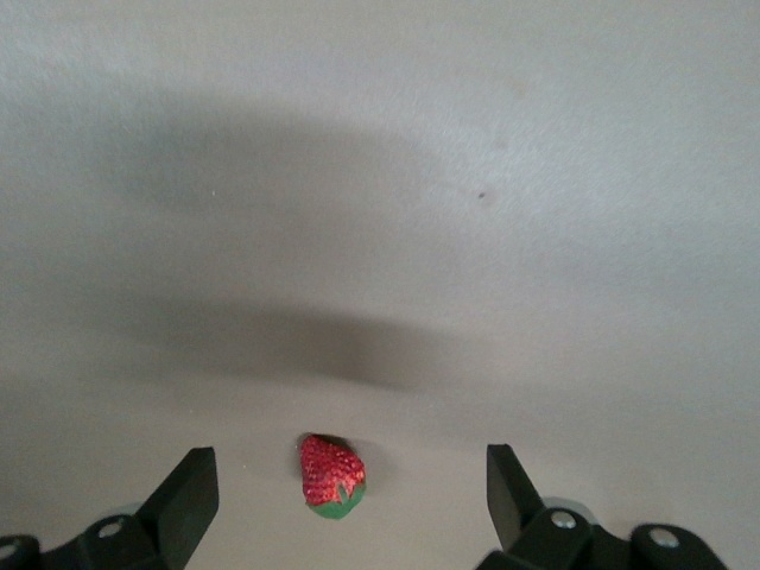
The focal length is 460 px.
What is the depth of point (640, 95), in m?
0.189
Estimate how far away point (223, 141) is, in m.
0.191
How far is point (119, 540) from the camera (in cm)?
9.9
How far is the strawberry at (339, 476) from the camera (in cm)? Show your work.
Physical span ~ 2.8 cm
Edge pixels: (303, 476), (365, 476)
Span in the image = 365 - 303 = 62 px
Distance from the camera = focal length * physical span / span in the image = 460 * 2.8 / 62 = 20.8 cm
